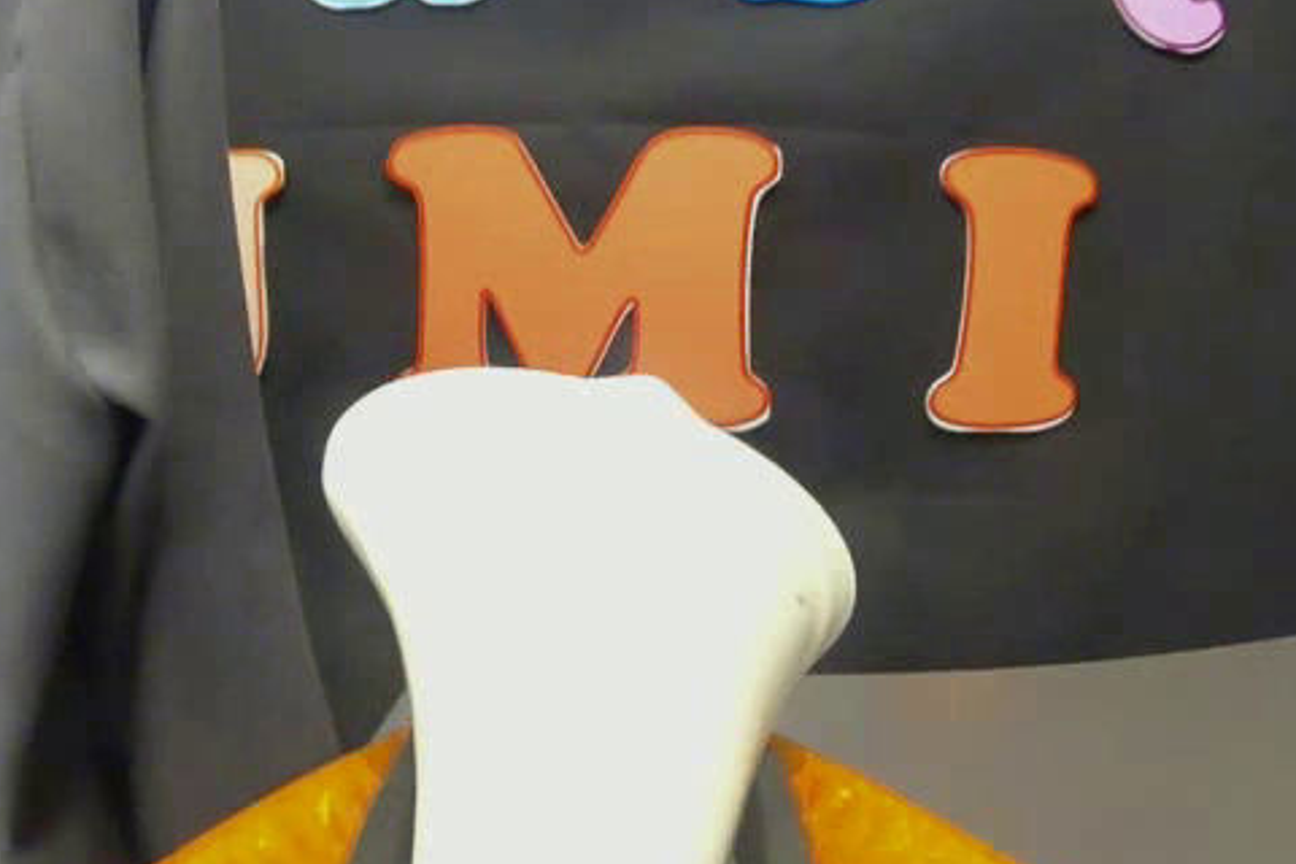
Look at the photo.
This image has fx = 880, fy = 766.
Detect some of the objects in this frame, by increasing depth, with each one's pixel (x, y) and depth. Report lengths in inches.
- orange letter: [1019, 206]; 32.9 in
- orange letter: [670, 252]; 34.1 in

